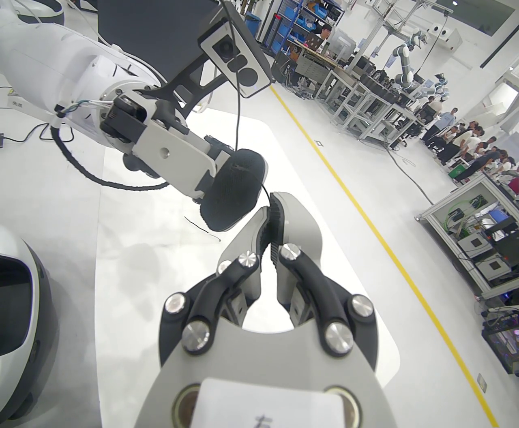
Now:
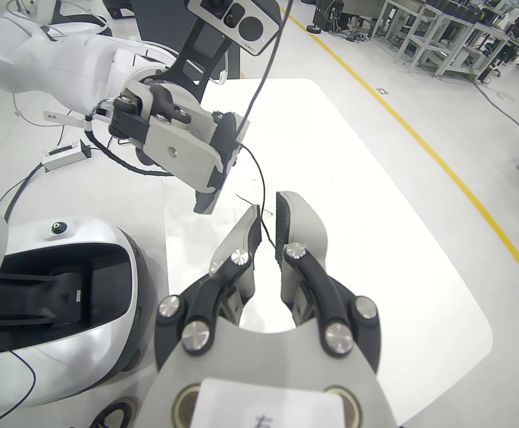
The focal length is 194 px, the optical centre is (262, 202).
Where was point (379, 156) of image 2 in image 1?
[312, 197]
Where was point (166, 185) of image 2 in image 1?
[105, 197]
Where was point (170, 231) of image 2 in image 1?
[103, 252]
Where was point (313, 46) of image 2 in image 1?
[268, 94]
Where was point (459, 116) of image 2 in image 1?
[373, 174]
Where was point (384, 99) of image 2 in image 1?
[320, 150]
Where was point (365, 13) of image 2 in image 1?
[312, 76]
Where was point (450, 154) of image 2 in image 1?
[365, 203]
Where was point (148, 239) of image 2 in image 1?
[58, 256]
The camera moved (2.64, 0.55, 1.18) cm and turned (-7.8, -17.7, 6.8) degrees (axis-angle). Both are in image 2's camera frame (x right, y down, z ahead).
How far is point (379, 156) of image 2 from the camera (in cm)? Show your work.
Match in image 1: (312, 197)
Lens distortion: small
With the camera's turn undone = (312, 197) rotated by (7.8, 17.7, -6.8) degrees = (383, 157)
Shift in x = 383 - 379 = 4 px, too small to triangulate
Depth ≈ 174.8 cm
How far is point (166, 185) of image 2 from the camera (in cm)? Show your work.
Match in image 1: (105, 197)
Lens distortion: too large to triangulate
Depth ≈ 44.6 cm
